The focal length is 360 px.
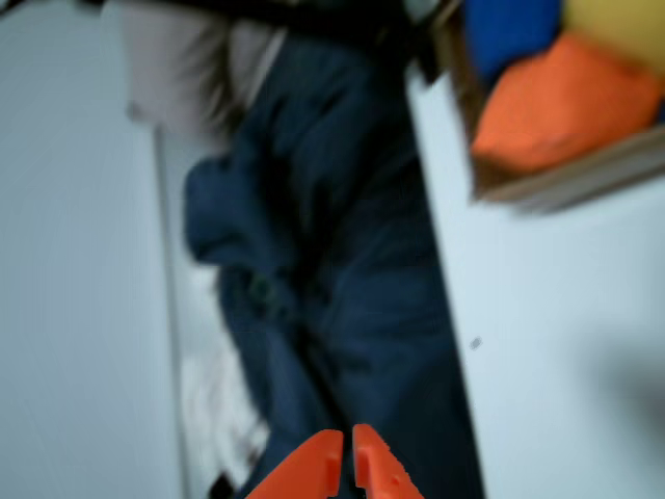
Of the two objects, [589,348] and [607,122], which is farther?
[589,348]

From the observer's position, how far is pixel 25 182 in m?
0.767

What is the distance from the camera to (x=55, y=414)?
2.418ft

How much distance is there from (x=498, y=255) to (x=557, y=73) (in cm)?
15.4

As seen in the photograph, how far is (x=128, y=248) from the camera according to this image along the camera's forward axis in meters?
0.833

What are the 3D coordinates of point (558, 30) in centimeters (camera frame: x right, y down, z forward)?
(10.6, -10.4, 16.6)

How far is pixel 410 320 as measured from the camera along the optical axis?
387 mm

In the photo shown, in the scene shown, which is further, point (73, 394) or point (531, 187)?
point (73, 394)

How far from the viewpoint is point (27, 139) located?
0.775 metres

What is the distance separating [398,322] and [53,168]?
0.834m

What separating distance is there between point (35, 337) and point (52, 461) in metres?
0.255

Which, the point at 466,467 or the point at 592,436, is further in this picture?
the point at 466,467

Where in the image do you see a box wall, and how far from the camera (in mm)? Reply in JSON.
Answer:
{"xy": [582, 176], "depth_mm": 174}

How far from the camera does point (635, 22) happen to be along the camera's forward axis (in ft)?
0.464

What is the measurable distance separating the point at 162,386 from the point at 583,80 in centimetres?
91.6

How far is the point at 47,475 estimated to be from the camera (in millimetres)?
717

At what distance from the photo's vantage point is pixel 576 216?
0.232 metres

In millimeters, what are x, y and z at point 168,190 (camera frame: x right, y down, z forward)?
(-380, -150, 852)

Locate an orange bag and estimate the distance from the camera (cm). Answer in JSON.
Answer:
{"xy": [555, 104], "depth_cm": 16.7}
